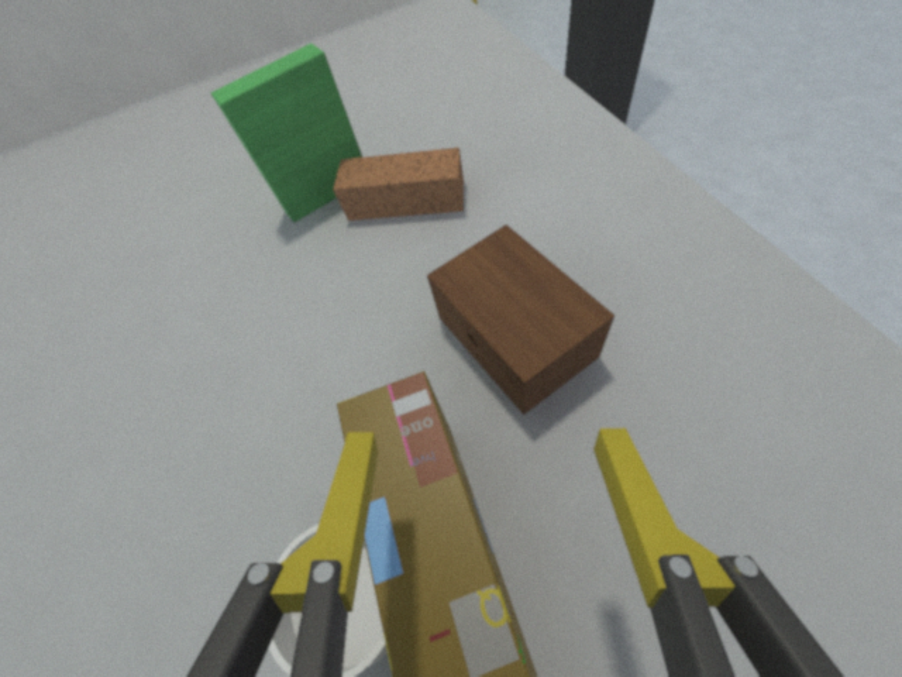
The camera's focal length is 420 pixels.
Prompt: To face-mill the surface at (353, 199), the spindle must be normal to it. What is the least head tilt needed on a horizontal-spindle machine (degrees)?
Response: 0°

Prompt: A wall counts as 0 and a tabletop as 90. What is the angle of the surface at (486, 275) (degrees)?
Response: 90°

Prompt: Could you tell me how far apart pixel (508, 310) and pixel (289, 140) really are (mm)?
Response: 244 mm

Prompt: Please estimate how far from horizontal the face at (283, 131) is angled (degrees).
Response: 90°

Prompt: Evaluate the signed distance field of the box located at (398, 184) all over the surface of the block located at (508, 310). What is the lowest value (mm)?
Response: 82 mm

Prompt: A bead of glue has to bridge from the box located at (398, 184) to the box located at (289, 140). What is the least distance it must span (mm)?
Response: 5 mm

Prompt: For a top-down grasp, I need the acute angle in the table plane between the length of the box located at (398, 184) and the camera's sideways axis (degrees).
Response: 2°

